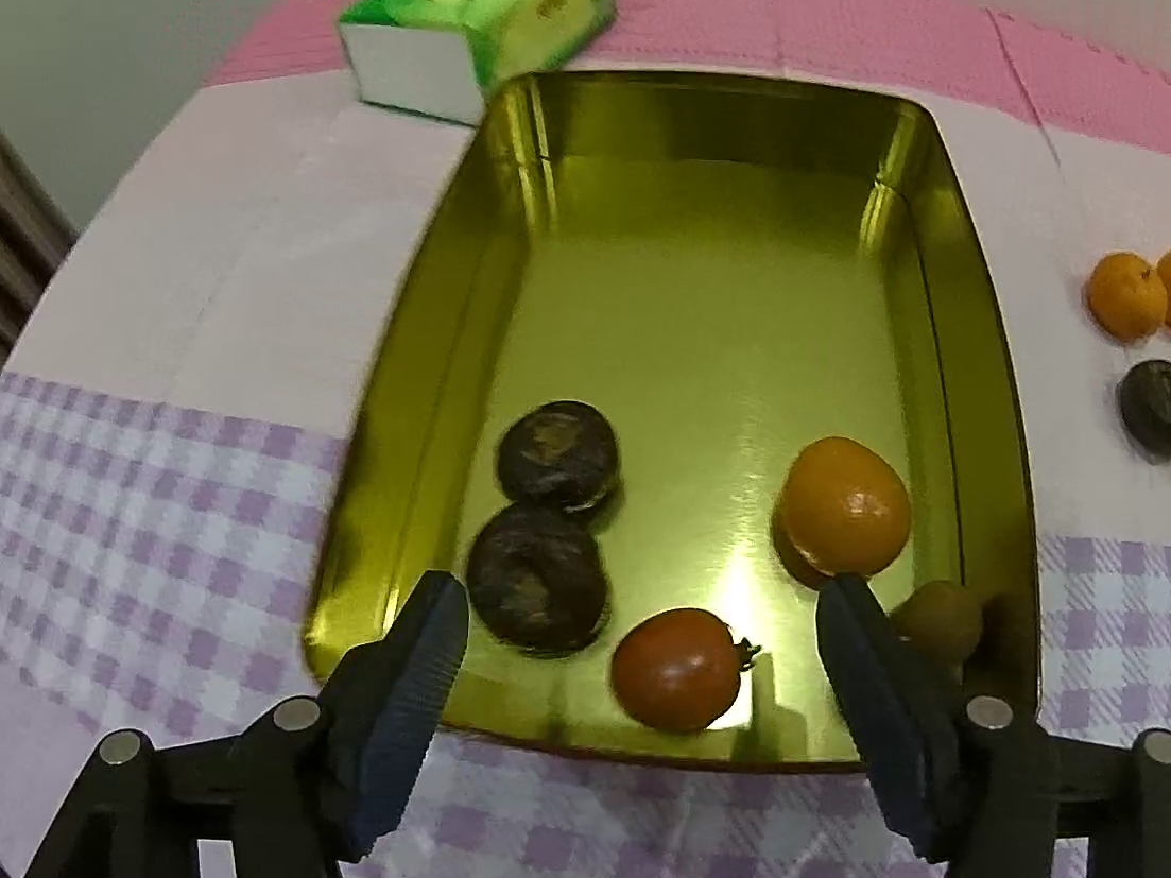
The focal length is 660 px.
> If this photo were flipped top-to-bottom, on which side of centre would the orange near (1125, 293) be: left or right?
right
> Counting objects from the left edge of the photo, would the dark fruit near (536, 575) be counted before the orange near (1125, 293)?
yes
